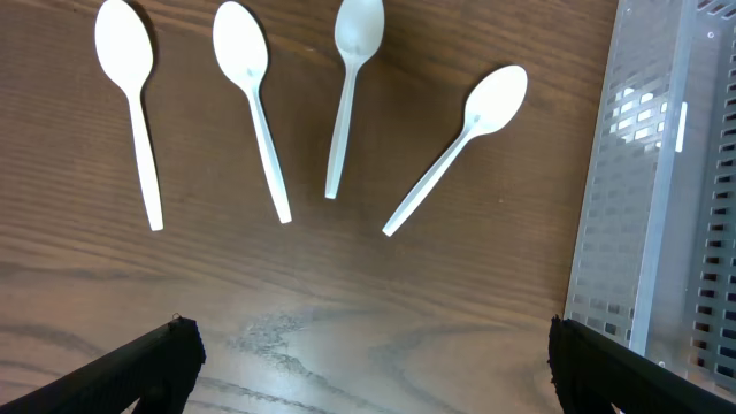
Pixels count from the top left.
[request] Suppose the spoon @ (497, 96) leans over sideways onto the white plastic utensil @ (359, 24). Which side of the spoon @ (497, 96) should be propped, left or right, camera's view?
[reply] left
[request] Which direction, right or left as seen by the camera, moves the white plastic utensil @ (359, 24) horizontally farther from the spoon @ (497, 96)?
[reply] left
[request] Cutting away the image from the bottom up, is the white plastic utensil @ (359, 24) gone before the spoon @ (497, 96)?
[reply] no
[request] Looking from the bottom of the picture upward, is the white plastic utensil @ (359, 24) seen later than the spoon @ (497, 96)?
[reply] yes
